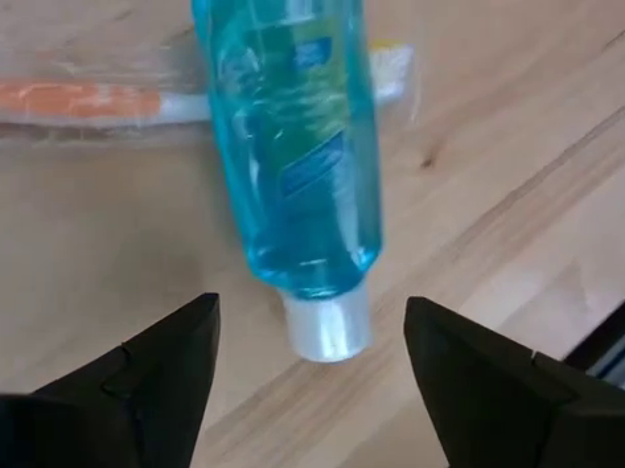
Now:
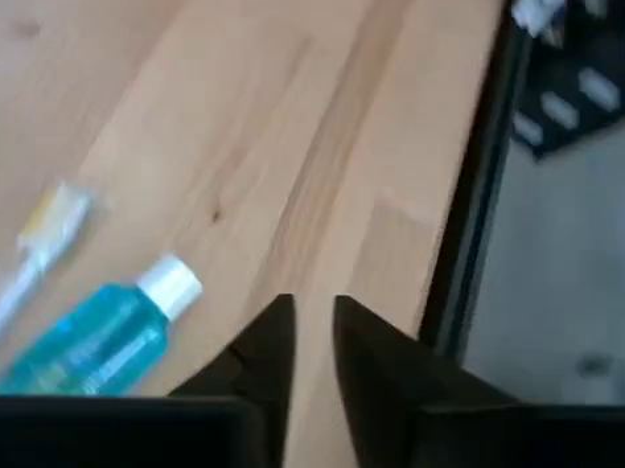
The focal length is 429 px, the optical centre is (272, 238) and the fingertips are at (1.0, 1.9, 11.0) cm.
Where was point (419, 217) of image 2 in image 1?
[590, 307]
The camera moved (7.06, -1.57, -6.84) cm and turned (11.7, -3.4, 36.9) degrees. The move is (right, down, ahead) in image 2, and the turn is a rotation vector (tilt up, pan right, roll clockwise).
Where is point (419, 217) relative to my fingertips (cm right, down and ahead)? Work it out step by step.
Same point in image 1: (590, 307)
Lens distortion: small
Without the rotation = (590, 307) rotated by (-11.7, 3.4, -36.9) degrees = (635, 170)
Parallax in x = 635 − 419 = 216 px
Pixels from centre = 635 − 272 = 363 px
Depth = (focal length × move right − pixels from centre × move ahead) / parallax = (429 × 7.06 − 363 × (-6.84)) / 216 = (3028.74 − (-2482.92)) / 216 = 5511.66 / 216 = 25.5 cm
Right of the camera = (x − centre x) × depth / focal length = (419 − 272) × 25.5 / 429 = 8.7 cm
Down from the camera = (y − centre y) × depth / focal length = (217 − 238) × 25.5 / 429 = -1.2 cm
From the fingertips = (right, down, depth) − fingertips = (8.7, -1.2, 25.5) − (1.0, 1.9, 11.0) = (7.7, -3.1, 14.5) cm
Between the fingers? no
